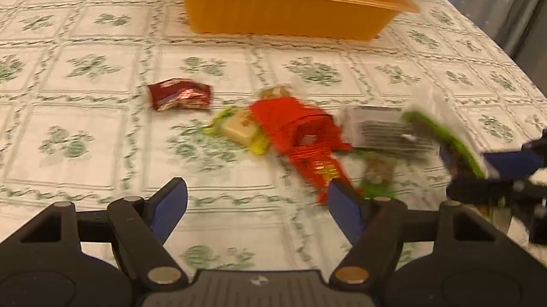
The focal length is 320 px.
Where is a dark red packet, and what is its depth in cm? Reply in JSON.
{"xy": [172, 93], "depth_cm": 22.9}
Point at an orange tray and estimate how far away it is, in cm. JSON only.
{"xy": [356, 2], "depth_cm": 29.2}
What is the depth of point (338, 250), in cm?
17.1
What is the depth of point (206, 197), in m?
0.186
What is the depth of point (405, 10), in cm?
30.7
